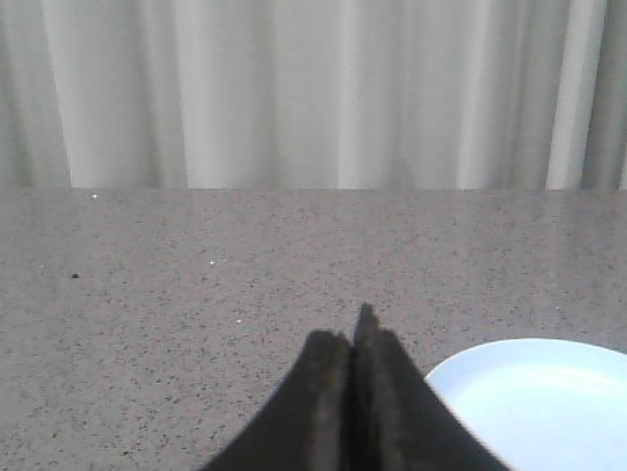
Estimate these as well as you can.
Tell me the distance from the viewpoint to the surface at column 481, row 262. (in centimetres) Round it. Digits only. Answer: 59
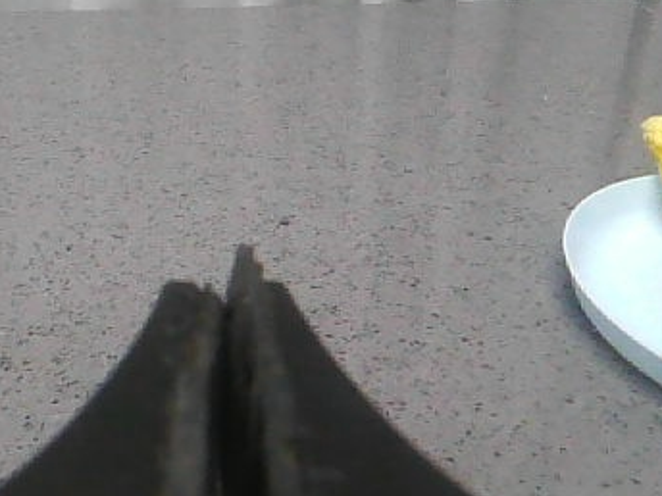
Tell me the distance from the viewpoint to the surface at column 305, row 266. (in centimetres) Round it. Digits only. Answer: 44
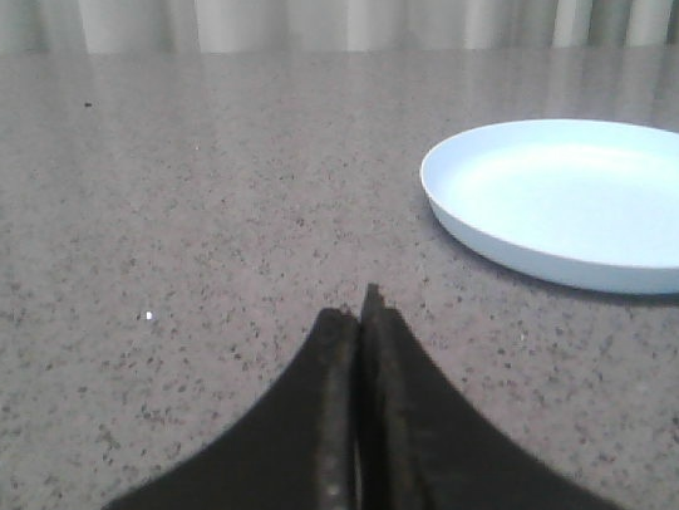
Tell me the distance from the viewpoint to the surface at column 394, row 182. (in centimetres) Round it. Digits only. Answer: 38
